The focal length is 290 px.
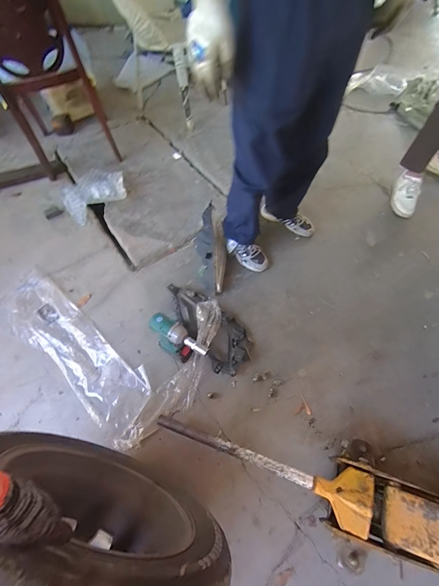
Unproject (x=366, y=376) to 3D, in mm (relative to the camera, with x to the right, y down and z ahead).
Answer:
(555, 316, 1092)

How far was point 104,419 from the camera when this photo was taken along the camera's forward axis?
3.315ft

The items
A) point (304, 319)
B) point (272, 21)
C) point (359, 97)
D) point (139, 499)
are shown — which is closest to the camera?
point (272, 21)

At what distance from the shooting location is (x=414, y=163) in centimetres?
141.9

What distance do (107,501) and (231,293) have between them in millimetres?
801

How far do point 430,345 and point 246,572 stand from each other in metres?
1.020

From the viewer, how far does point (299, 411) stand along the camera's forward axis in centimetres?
102.1

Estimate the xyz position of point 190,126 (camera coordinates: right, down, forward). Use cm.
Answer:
(-17.7, -101.3, 175.0)

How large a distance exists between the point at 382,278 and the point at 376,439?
658 millimetres

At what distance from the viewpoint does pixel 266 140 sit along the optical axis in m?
0.836

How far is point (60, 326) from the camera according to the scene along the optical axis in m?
1.167

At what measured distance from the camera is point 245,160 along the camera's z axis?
0.918 m

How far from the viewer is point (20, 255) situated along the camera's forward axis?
138.1cm

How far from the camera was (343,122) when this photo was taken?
1.858m

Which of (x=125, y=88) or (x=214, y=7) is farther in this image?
(x=125, y=88)

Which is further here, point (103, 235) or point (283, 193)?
point (103, 235)

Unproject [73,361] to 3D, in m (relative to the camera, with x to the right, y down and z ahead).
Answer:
(-0.567, 0.265, 1.122)

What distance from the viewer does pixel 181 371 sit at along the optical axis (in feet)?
3.502

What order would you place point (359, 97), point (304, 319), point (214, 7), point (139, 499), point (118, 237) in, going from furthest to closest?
point (359, 97), point (118, 237), point (304, 319), point (139, 499), point (214, 7)

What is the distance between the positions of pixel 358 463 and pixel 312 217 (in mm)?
1052

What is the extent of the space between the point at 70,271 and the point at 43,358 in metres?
0.397

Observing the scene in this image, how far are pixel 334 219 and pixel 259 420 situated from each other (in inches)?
40.50

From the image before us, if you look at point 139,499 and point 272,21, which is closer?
point 272,21
